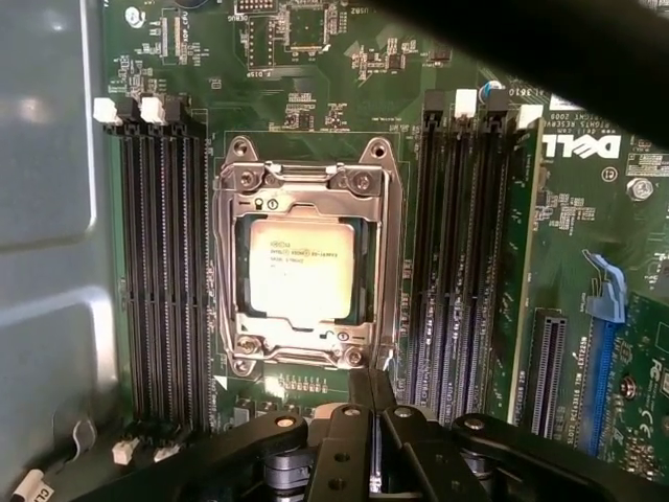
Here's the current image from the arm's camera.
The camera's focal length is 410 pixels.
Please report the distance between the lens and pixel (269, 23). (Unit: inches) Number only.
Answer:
6
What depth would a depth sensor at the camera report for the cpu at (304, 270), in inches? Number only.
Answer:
6
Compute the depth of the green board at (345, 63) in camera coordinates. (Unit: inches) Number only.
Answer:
6
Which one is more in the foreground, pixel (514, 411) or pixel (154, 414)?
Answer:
pixel (514, 411)
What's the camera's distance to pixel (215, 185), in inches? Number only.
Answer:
7
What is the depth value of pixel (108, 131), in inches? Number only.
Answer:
6
